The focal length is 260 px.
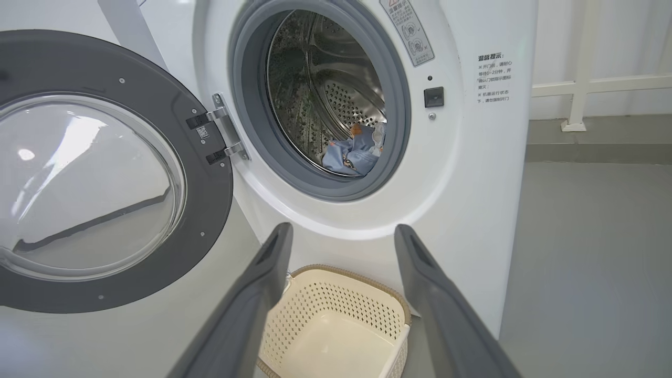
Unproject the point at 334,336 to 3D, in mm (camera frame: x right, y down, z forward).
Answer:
(-1, 318, 549)

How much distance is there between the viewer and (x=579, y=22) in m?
0.675

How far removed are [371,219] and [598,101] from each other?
94.1 cm

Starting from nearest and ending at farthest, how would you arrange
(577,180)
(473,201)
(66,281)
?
(473,201)
(66,281)
(577,180)

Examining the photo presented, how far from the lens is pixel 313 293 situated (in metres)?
0.572

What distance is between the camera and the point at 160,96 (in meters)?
0.414

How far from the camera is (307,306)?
0.571 meters

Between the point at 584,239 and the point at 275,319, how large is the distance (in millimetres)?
719

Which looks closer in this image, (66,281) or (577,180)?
(66,281)

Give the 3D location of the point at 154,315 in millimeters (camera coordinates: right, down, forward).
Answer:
(-511, 362, 713)

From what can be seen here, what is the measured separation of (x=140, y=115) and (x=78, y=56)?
10.5 cm

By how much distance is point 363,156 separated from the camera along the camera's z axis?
0.457 metres

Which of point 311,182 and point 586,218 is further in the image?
point 586,218

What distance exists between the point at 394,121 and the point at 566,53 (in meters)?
0.802

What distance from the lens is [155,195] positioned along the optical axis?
437mm

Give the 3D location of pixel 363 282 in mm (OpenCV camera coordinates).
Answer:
(54, 182, 494)

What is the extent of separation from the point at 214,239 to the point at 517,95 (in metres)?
0.547

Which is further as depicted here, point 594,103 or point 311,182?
point 594,103

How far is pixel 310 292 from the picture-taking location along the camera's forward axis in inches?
22.41

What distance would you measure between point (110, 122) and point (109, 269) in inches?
9.98

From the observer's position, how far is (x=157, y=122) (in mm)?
419

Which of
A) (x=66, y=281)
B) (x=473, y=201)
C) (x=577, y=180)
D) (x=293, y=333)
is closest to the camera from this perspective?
(x=473, y=201)

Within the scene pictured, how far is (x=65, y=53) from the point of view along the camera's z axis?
333mm
